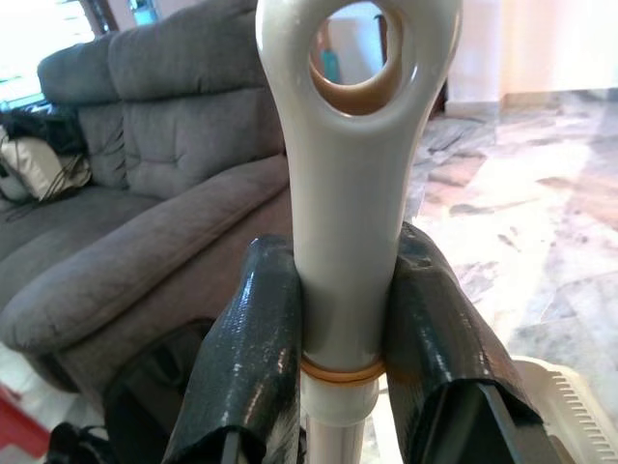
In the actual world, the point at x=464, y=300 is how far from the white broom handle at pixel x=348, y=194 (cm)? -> Roughly 3.3 centimeters.
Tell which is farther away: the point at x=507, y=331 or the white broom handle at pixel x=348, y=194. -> The point at x=507, y=331 is the more distant one.
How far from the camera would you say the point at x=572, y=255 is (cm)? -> The point at x=572, y=255 sits about 124.7 centimeters away.
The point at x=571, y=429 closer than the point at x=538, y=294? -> yes
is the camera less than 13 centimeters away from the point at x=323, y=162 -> yes
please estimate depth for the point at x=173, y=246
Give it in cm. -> I'd say 79.9 centimeters.
